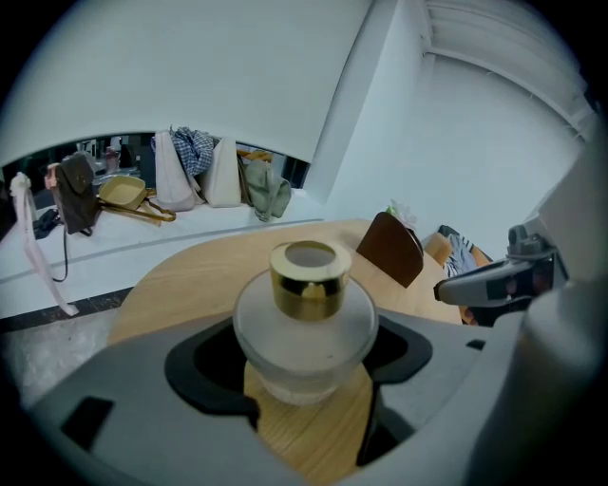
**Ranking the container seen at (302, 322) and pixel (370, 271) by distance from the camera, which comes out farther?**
Pixel (370, 271)

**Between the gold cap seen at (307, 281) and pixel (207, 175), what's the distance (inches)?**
20.8 inches

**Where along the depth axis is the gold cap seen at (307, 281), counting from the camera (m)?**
0.057 metres

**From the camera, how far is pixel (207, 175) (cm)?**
40.4 centimetres

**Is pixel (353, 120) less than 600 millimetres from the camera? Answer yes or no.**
No

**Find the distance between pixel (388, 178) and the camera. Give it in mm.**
1534 millimetres

